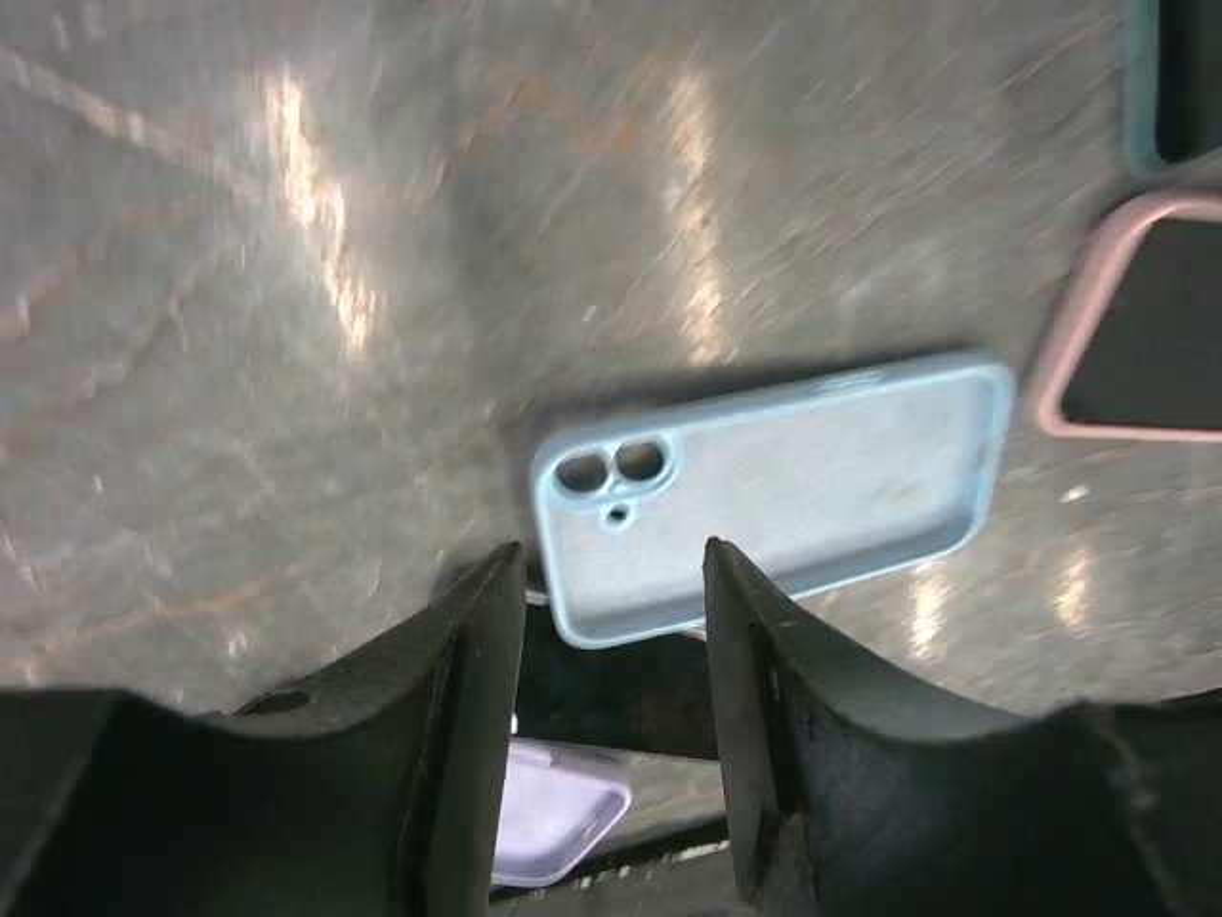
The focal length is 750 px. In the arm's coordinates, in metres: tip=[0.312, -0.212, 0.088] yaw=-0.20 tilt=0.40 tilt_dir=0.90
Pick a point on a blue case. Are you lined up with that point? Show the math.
Blue case: pixel (846, 476)
Going straight down, the gripper lands at: (565, 393)
Offset right in the image ≈ 0.093 m
Offset up in the image ≈ -0.040 m
Image right, in the arm's axes = (cos(yaw), sin(yaw)) = (cos(-0.20), sin(-0.20)) = (0.980, -0.199)
Image up, in the arm's axes = (-sin(yaw), cos(yaw)) = (0.199, 0.980)
Move = offset right × image right + offset up × image up = 0.093 × (0.980, -0.199) + (-0.040) × (0.199, 0.980) = (0.083, -0.058) m
New position = tip + move = (0.312, -0.212) + (0.083, -0.058) = (0.395, -0.270) m
Distance to move = √(0.083² + (-0.058)²) = 0.101 m
Lined up (within 0.02 m)? 0.101 ≥ 0.02, so no
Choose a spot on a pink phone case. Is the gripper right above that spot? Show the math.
Pink phone case: pixel (1114, 247)
Going straight down, the gripper lands at: (565, 393)
Offset right in the image ≈ 0.159 m
Offset up in the image ≈ 0.036 m
Image right, in the arm's axes = (cos(yaw), sin(yaw)) = (cos(-0.20), sin(-0.20)) = (0.980, -0.199)
Image up, in the arm's axes = (-sin(yaw), cos(yaw)) = (0.199, 0.980)
Move = offset right × image right + offset up × image up = 0.159 × (0.980, -0.199) + 0.036 × (0.199, 0.980) = (0.163, 0.004) m
New position = tip + move = (0.312, -0.212) + (0.163, 0.004) = (0.475, -0.208) m
Distance to move = √(0.163² + 0.004²) = 0.163 m
Lined up (within 0.02 m)? 0.163 ≥ 0.02, so no
